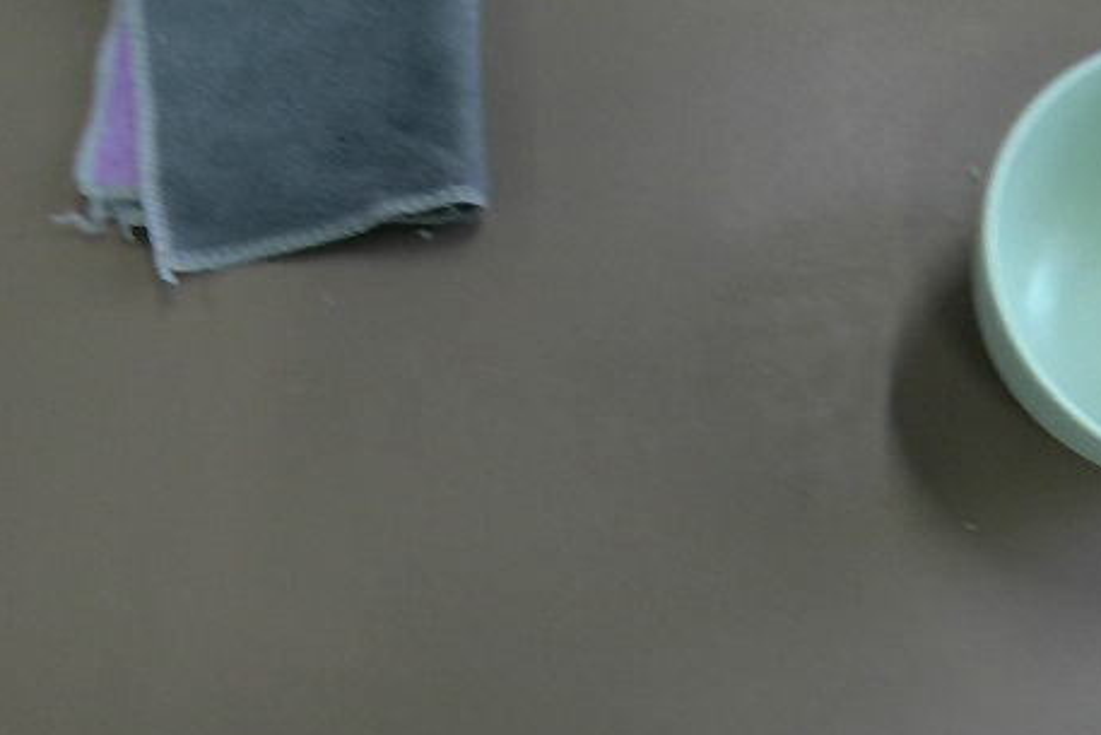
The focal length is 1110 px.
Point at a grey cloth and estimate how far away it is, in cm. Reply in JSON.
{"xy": [307, 34], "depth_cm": 36.8}
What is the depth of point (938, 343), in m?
0.351
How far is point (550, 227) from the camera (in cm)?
36.0
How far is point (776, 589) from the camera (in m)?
0.333
